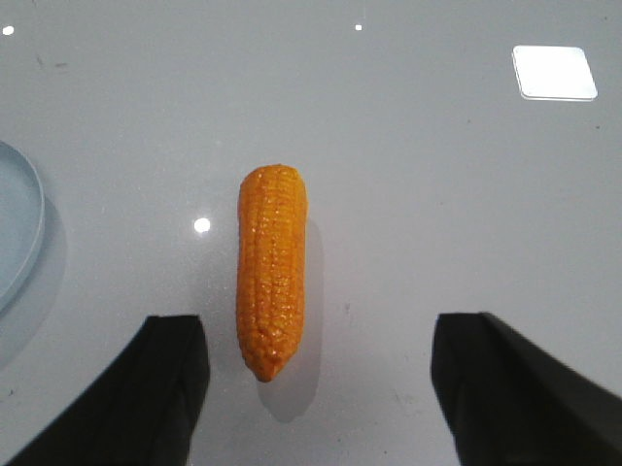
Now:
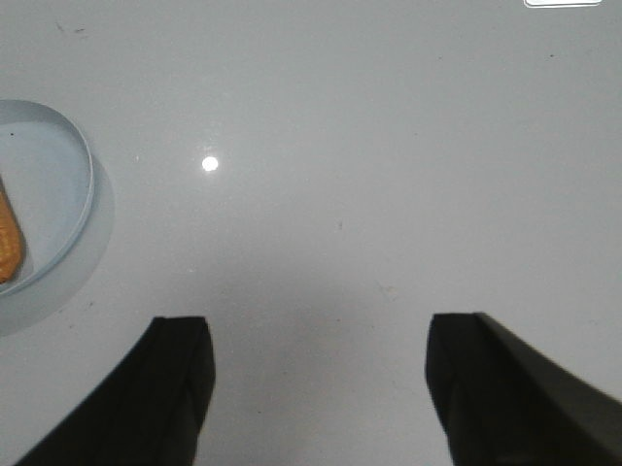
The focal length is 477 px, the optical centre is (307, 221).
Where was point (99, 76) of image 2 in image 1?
[74, 114]
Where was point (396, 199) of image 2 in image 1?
[413, 280]
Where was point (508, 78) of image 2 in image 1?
[543, 149]
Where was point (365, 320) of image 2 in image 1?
[371, 441]
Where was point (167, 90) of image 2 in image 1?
[150, 135]
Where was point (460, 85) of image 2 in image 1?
[488, 154]
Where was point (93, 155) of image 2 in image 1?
[50, 202]
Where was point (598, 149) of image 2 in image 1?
out of view
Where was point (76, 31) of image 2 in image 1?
[56, 65]
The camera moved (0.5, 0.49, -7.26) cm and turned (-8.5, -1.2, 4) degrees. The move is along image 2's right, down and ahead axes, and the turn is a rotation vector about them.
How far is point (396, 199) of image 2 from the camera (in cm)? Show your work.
Match in image 1: (413, 280)
Lens distortion: small
Without the rotation = (413, 280) rotated by (8.5, 1.2, -4) degrees = (424, 201)
Disparity in x = 424 - 396 = 28 px
Pixels from centre = 424 - 307 = 117 px
Depth = (focal length · move right - pixels from centre · move ahead) / disparity = (477 · 0.5 - 117 · (-7.26)) / 28 = (238.5 - (-849.42)) / 28 = 1087.92 / 28 = 38.9 cm
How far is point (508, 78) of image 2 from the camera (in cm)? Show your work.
Match in image 1: (543, 149)
Lens distortion: small
Without the rotation = (543, 149) rotated by (8.5, 1.2, -4) degrees = (556, 55)
Disparity in x = 556 - 508 = 48 px
Pixels from centre = 556 - 307 = 249 px
Depth = (focal length · move right - pixels from centre · move ahead) / disparity = (477 · 0.5 - 249 · (-7.26)) / 48 = (238.5 - (-1807.74)) / 48 = 2046.24 / 48 = 42.6 cm
